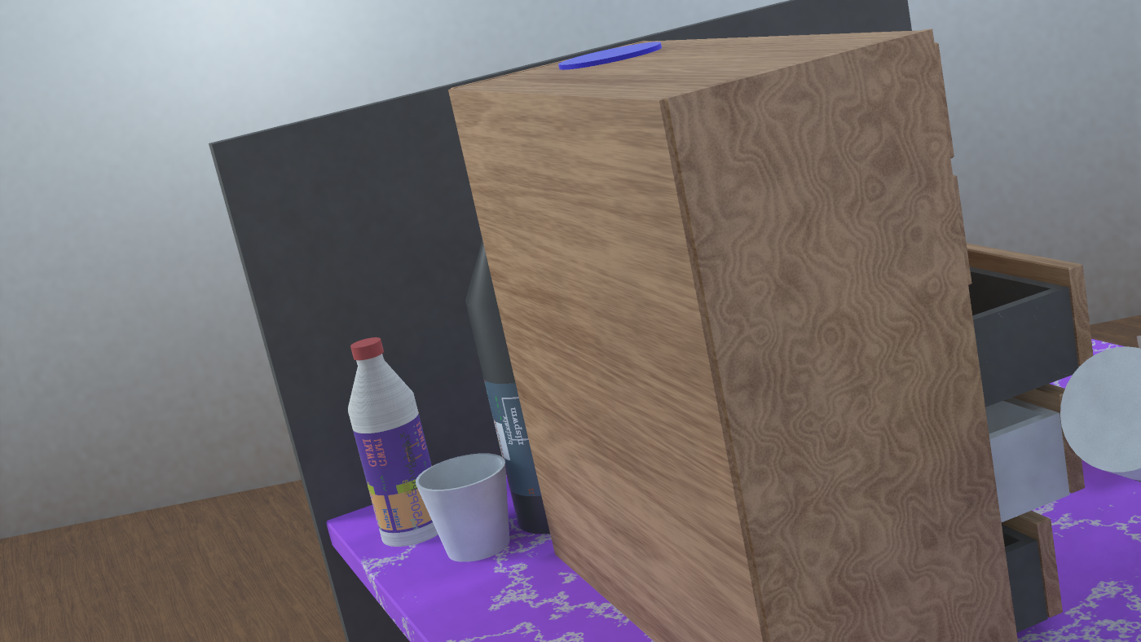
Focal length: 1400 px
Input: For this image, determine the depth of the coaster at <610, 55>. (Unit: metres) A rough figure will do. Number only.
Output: 1.1
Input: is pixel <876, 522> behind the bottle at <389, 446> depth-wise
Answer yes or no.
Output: No
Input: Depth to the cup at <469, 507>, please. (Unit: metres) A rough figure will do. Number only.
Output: 1.3
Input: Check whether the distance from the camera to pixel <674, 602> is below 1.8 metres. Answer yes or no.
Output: Yes
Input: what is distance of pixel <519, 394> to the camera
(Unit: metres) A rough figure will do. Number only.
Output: 1.3
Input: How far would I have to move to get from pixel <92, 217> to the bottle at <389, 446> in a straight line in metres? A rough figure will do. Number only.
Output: 3.1
